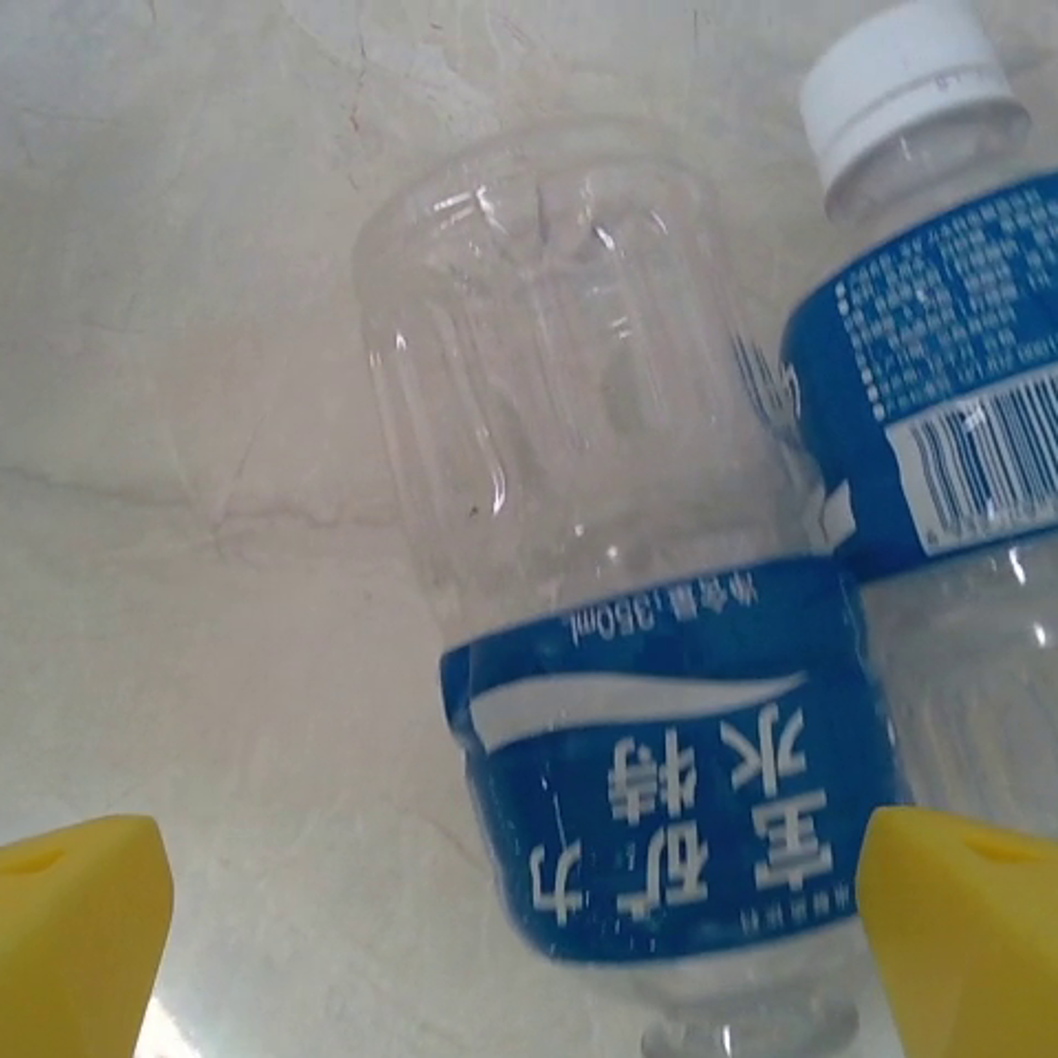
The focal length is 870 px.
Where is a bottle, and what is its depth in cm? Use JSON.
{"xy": [666, 710], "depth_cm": 10.9}
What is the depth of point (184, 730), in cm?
18.1
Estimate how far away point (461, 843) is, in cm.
17.0
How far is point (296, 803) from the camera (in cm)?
17.5
